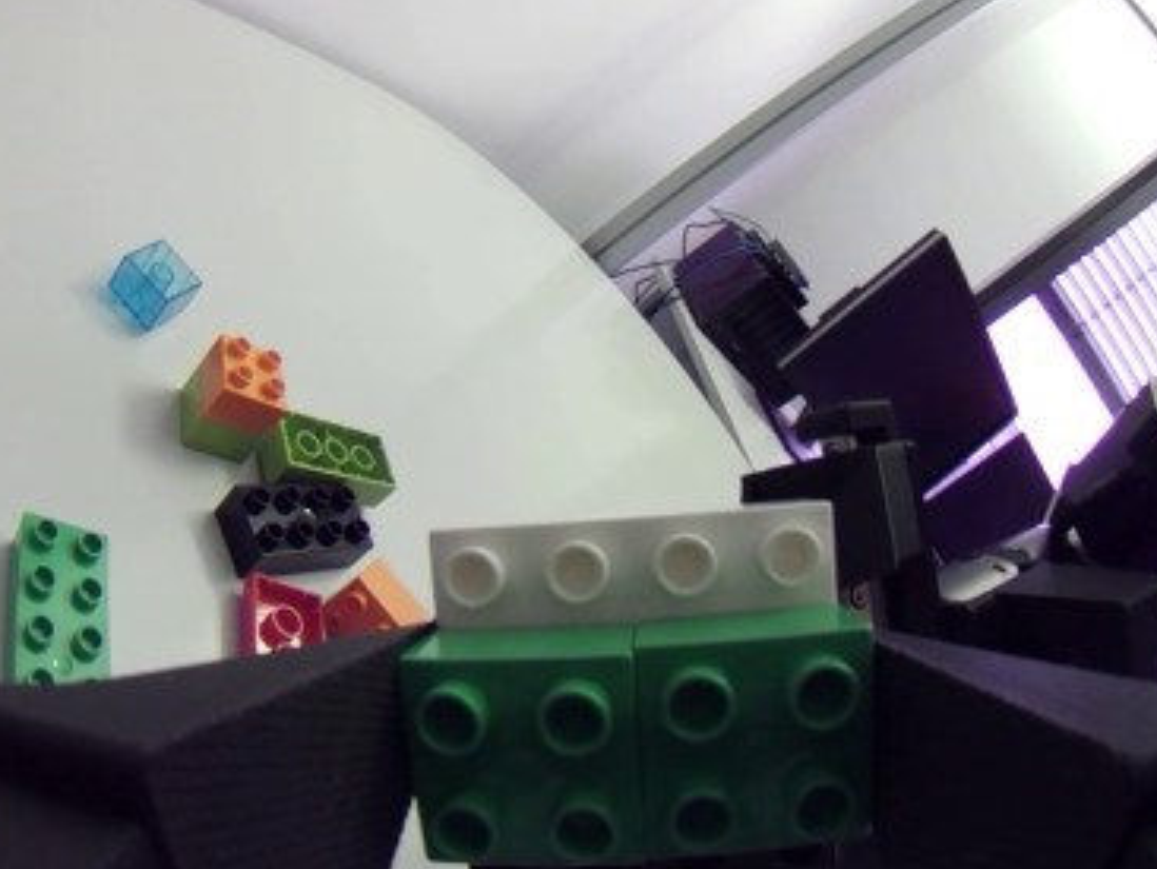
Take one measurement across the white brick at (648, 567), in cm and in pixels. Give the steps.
Physical span ≈ 6.4 cm
Endpoints: (436, 584), (836, 553)
Span in pixels = √((836 - 436)² + (584 - 553)²) = 401 px
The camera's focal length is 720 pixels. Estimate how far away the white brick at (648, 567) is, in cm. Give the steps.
Depth = focal length · physical span / span in pixels = 720 · 6.4 / 401 = 11.5 cm
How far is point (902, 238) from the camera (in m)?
2.163
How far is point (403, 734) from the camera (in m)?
0.096
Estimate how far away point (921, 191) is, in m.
2.105
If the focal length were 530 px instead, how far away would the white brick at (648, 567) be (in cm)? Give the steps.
Depth = focal length · physical span / span in pixels = 530 · 6.4 / 401 = 8.5 cm
